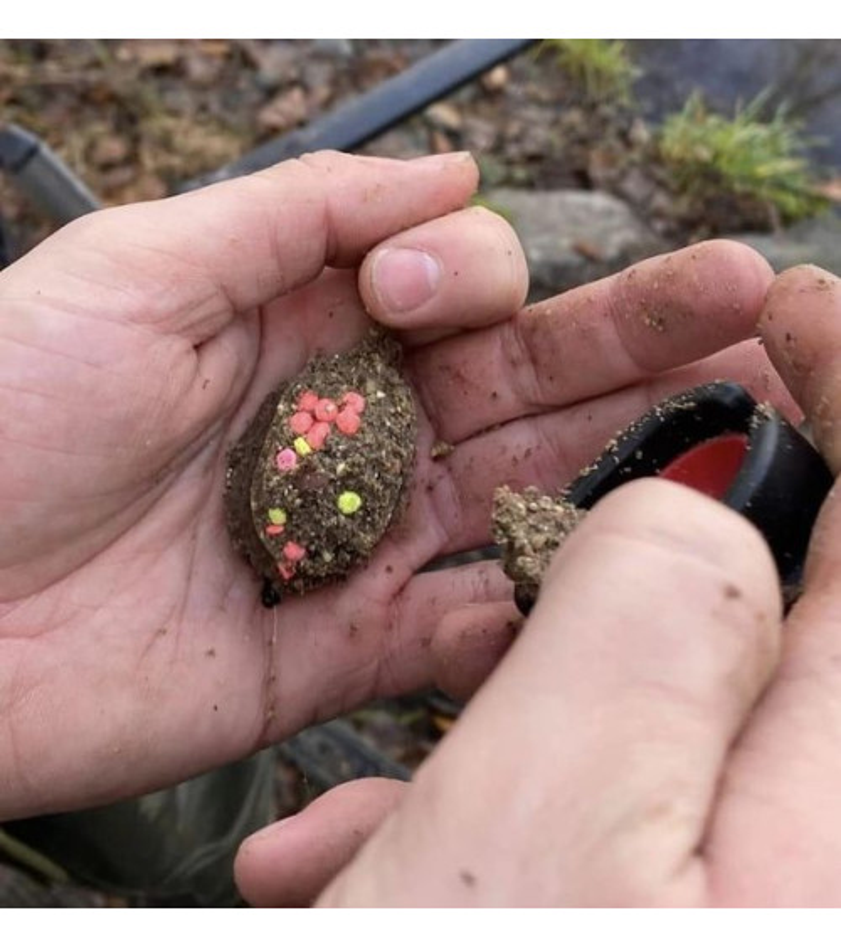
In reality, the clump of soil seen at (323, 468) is 32 millimeters wide.
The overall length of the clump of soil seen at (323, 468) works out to 52 millimeters.
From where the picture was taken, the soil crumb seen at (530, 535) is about 280 millimeters away.
